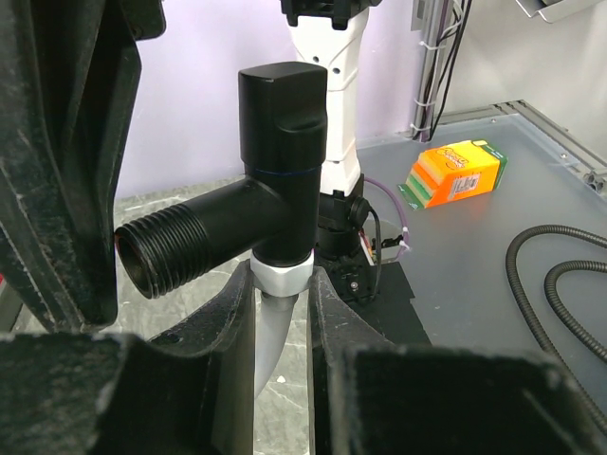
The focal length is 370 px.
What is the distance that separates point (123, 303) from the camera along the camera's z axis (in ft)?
1.778

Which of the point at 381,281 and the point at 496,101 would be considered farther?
the point at 496,101

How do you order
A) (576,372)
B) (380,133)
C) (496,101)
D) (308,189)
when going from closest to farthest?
(308,189) < (576,372) < (380,133) < (496,101)

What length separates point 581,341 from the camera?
44.2cm

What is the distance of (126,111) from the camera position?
102 mm

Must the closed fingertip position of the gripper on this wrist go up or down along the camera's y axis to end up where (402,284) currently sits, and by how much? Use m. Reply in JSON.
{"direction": "down", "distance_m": 0.060}

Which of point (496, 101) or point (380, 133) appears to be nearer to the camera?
point (380, 133)

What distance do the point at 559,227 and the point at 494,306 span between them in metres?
0.193

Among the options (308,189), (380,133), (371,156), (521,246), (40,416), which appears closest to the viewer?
(40,416)

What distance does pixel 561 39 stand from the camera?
78.9cm

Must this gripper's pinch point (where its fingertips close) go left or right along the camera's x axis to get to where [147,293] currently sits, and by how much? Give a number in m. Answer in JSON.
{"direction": "left", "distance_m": 0.032}

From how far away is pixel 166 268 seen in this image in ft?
0.294

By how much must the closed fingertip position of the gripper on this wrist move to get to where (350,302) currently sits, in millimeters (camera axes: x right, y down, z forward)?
(72, 82, 357)

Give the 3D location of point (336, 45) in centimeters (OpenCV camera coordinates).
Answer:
(3.0, -16.5, 33.1)

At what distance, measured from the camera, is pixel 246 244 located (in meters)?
0.105

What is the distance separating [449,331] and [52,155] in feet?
1.596

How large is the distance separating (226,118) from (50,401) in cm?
72.0

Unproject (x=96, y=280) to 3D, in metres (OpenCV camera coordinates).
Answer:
(-0.042, 0.010, 0.076)

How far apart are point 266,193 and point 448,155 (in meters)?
0.577

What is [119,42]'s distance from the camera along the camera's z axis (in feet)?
0.336

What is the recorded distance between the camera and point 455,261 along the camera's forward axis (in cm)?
54.6

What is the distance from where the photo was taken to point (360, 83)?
2.348 ft

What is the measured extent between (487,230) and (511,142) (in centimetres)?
28.0

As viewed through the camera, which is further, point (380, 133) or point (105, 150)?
point (380, 133)

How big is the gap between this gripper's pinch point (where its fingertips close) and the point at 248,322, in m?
0.062

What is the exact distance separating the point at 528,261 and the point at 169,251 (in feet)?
1.883

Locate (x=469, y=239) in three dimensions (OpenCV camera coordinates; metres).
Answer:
(0.259, 0.015, 0.574)
